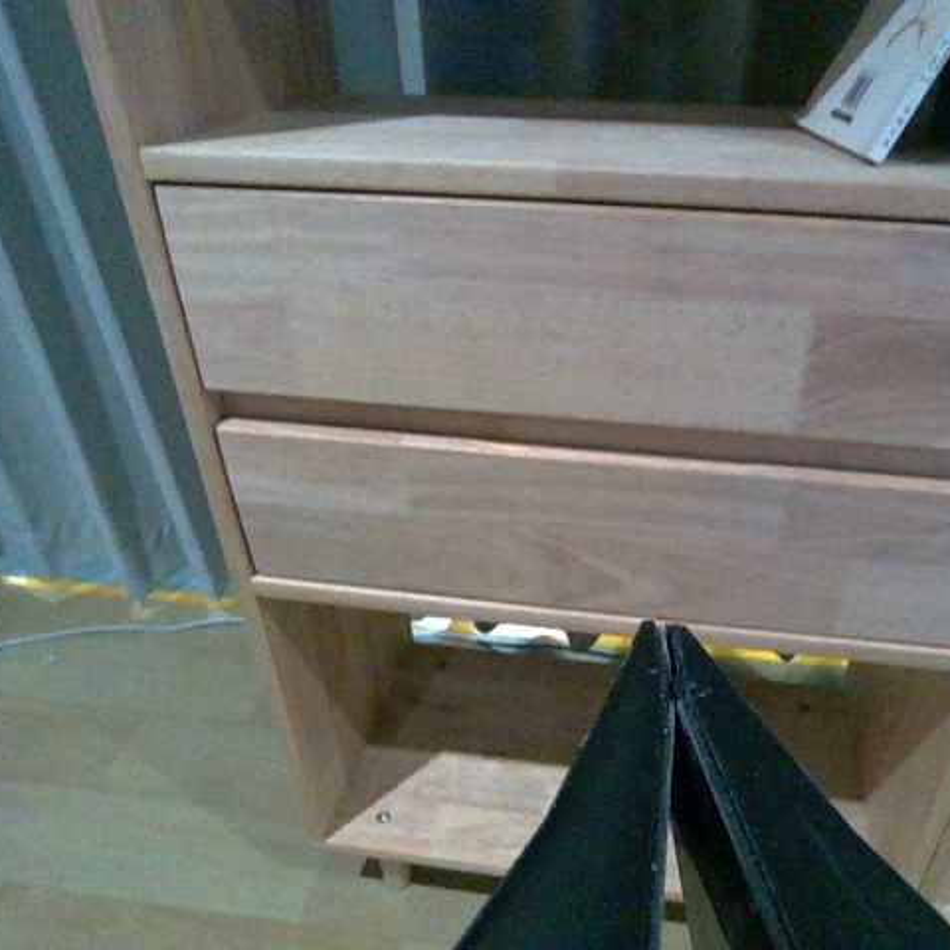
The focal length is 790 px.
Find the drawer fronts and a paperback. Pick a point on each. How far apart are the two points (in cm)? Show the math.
Drawer fronts: pixel (628, 317), depth ≈ 45.0 cm
Paperback: pixel (889, 80), depth ≈ 44.4 cm
Difference in the image plane ≈ 20.0 cm
Depth difference = 45.0 - 44.4 = 0.6 cm
Distance = √(difference in the image plane² + depth difference²) = √(20.0² + 0.6²) = 20.0 cm
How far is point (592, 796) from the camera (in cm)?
6.9
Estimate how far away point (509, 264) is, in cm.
44.3
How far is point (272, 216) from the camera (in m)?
0.449
